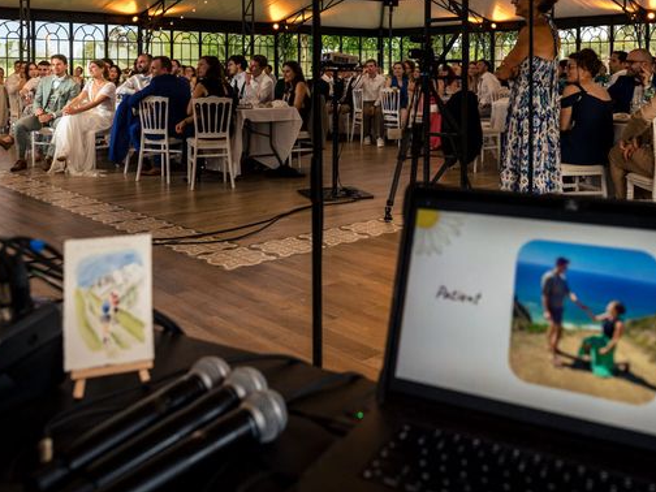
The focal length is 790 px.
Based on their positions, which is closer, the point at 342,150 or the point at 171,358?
the point at 171,358

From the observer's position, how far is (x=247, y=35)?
19514mm

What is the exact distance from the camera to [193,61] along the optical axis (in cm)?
2055

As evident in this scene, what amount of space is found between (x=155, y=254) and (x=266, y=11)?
16.7m

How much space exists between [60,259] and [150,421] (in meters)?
0.29

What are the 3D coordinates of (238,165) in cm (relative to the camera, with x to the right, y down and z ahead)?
(-89, -80, 782)

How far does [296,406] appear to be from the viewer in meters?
0.88

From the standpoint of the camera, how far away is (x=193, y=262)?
13.6 feet

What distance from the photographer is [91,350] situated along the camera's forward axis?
0.88 m

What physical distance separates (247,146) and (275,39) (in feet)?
44.2

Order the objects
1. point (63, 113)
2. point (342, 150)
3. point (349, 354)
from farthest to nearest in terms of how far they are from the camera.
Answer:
point (342, 150) → point (63, 113) → point (349, 354)

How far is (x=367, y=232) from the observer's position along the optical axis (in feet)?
16.5

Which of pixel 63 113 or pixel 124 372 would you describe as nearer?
pixel 124 372

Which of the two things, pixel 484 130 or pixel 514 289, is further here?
pixel 484 130

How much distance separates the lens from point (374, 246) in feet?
15.1

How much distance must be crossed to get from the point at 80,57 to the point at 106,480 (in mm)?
19313

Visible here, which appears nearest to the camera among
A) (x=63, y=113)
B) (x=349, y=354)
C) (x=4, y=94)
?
(x=349, y=354)

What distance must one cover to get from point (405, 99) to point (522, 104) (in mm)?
6880

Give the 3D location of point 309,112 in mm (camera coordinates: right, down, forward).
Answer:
(-207, -1457, 8580)

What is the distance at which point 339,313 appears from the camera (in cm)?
327

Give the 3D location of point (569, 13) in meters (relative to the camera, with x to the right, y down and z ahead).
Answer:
(5.53, -5.33, 18.06)

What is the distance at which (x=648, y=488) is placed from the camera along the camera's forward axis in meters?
0.64

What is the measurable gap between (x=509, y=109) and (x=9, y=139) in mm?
6436
